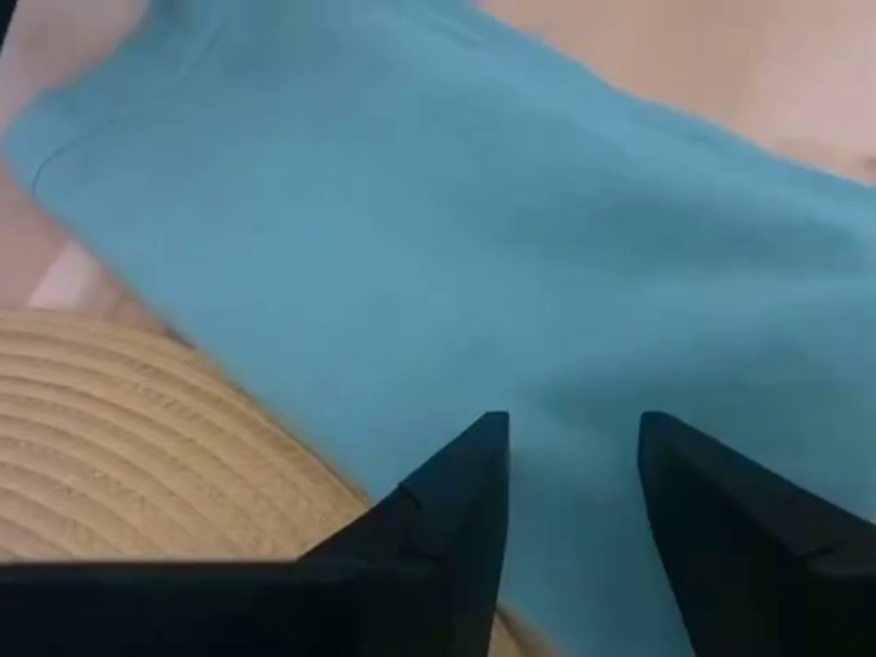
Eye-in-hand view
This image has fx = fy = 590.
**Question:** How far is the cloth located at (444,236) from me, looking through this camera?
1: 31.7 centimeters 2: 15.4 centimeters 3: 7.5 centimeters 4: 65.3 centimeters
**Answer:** 2

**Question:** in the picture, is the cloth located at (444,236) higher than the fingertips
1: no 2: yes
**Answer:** 2

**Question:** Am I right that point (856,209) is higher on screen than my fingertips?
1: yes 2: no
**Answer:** 1

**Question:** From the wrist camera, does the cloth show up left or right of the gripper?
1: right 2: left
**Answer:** 2

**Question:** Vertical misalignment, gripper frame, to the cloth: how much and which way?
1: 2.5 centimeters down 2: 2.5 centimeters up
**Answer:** 2

